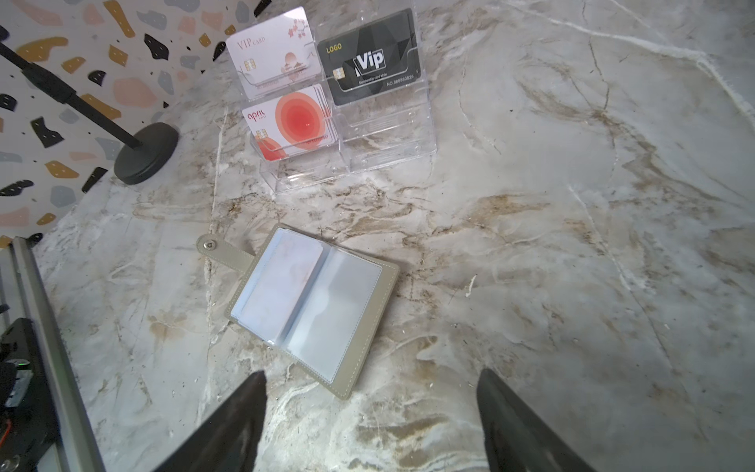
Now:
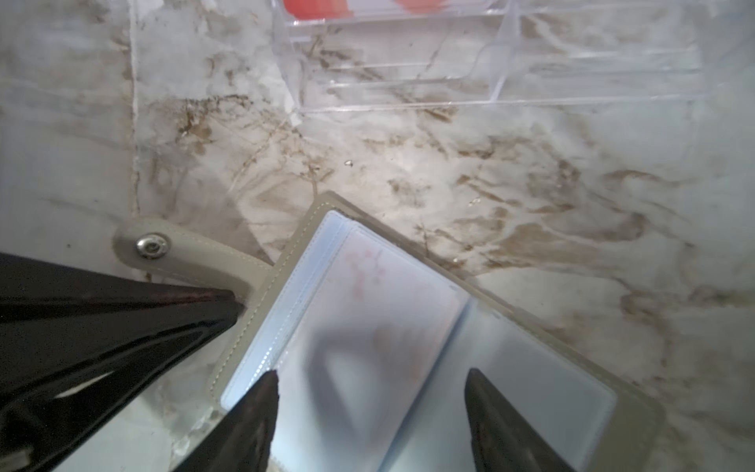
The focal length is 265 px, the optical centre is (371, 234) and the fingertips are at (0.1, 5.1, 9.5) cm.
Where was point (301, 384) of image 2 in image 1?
[261, 296]
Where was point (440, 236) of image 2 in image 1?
[327, 229]
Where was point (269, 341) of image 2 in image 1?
[251, 284]
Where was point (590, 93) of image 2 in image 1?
[389, 160]
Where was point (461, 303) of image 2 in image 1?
[324, 249]
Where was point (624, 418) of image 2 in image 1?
[384, 275]
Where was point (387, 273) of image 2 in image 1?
[296, 244]
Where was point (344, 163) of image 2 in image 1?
[291, 209]
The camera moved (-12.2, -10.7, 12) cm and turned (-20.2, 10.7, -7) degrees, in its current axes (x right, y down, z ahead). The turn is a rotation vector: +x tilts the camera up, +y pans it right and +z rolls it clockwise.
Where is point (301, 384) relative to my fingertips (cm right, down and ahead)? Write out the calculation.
Match in image 1: (261, 296)
Lens distortion: small
With the camera's turn undone = (261, 296) rotated by (20.2, -10.7, 7) degrees = (197, 184)
Shift in y = 184 - 384 = -200 px
Pixels from centre = 184 - 234 = -50 px
Depth = (focal length * move down - pixels from centre * move ahead) / shift = (265 * (-10.7) - (-50) * 12) / (-200) = (-2835.5 - (-600)) / (-200) = -2235.5 / (-200) = 11.2 cm
Right of the camera ≈ -3.0 cm
Down from the camera ≈ 5.9 cm
Offset = (right, down, depth) - fingertips = (-3.0, 5.9, 11.2) - (0.1, 5.1, 9.5) = (-3.1, 0.8, 1.7) cm
Between the fingers? maybe
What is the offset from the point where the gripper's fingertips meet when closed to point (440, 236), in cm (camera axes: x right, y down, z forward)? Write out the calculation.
Match in image 1: (327, 229)
Lens distortion: small
With the camera's turn undone = (327, 229) rotated by (20.2, -10.7, 7) degrees = (275, 118)
Shift in x = 275 - 440 = -165 px
Pixels from centre = 275 - 371 = -96 px
Depth = (focal length * move right - pixels from centre * move ahead) / shift = (265 * (-12.2) - (-96) * 12) / (-165) = (-3233 - (-1152)) / (-165) = -2081 / (-165) = 12.6 cm
Right of the camera = (x - centre x) * depth / focal length = (440 - 371) * 12.6 / 265 = 3.3 cm
Down from the camera = (y - centre y) * depth / focal length = (236 - 234) * 12.6 / 265 = 0.1 cm
Offset = (right, down, depth) - fingertips = (3.3, 0.1, 12.6) - (0.1, 5.1, 9.5) = (3.2, -5.0, 3.1) cm
Between the fingers? no
